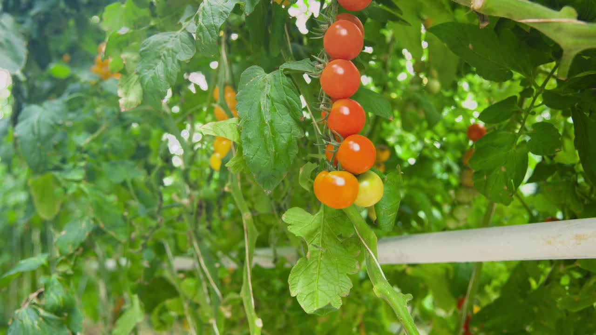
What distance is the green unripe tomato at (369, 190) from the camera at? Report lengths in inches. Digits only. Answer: 15.7
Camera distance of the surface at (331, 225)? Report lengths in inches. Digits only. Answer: 16.6
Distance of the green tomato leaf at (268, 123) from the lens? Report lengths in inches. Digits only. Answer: 15.8
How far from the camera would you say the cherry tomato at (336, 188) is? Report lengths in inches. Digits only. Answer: 15.0
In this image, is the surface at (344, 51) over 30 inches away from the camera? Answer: No.
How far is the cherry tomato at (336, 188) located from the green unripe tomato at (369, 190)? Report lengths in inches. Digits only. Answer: 1.1
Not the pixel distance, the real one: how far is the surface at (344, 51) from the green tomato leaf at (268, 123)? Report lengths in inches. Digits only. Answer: 2.8
